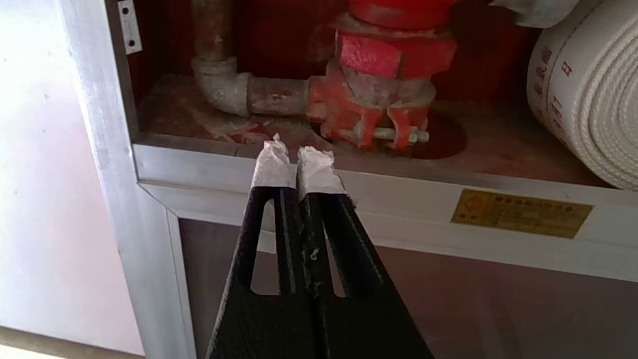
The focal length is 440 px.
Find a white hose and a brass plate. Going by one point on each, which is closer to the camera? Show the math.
White hose: pixel (611, 61), depth ≈ 29.0 cm
Brass plate: pixel (544, 217), depth ≈ 32.6 cm
Comparison: 29.0 < 32.6
Closer to the camera: white hose
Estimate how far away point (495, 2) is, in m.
0.313
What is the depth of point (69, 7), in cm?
30.2
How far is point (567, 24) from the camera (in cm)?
32.9
